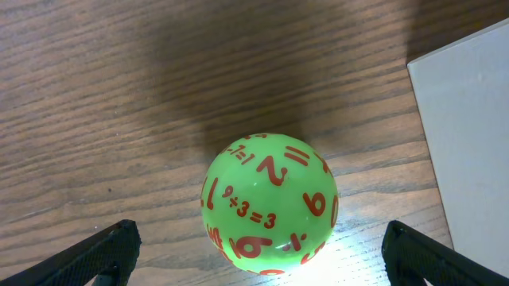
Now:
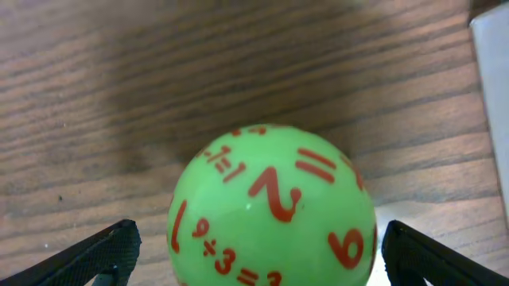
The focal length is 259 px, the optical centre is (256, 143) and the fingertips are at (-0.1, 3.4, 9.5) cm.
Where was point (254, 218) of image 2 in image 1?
[260, 184]
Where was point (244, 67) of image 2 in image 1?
[250, 94]
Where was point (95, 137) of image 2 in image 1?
[139, 143]
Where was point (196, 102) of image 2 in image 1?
[216, 118]
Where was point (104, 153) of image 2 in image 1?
[145, 155]
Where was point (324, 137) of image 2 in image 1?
[304, 141]
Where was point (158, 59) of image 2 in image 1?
[188, 87]
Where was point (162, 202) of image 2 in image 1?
[187, 192]
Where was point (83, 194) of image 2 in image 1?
[127, 186]
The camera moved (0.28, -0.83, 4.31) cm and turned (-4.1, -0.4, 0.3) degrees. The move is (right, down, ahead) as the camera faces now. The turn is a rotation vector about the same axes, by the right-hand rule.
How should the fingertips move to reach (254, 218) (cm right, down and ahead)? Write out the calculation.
In image 1: (260, 184)
Lens distortion: small
Corrected for the turn = (260, 184) rotated by (4.1, 0.4, -0.3) degrees = (262, 165)
Shift in y = 165 - 218 = -53 px
Pixels from centre = 165 - 143 = 22 px
Depth = (focal length * move down - pixels from centre * move ahead) / shift = (259 * (-0.83) - 22 * 4.31) / (-53) = (-214.97 - 94.82) / (-53) = -309.79 / (-53) = 5.8 cm
Right of the camera = (x - centre x) * depth / focal length = (254 - 256) * 5.8 / 259 = 0.0 cm
Down from the camera = (y - centre y) * depth / focal length = (218 - 143) * 5.8 / 259 = 1.7 cm
Offset = (right, down, depth) - fingertips = (0.0, 1.7, 5.8) - (-0.1, 3.4, 9.5) = (0.1, -1.7, -3.7) cm
Between the fingers? no
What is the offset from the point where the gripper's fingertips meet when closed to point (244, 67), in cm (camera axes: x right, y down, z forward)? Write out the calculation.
In image 1: (250, 94)
Lens distortion: small
Corrected for the turn = (250, 94) rotated by (4.1, 0.4, -0.3) degrees = (251, 75)
Shift in y = 75 - 67 = 8 px, too small to triangulate
Depth by eye ~ 11.3 cm
Right of the camera = (x - centre x) * depth / focal length = (244 - 256) * 11.3 / 259 = -0.5 cm
Down from the camera = (y - centre y) * depth / focal length = (67 - 143) * 11.3 / 259 = -3.3 cm
Offset = (right, down, depth) - fingertips = (-0.5, -3.3, 11.3) - (-0.1, 3.4, 9.5) = (-0.4, -6.7, 1.8) cm
Between the fingers? no
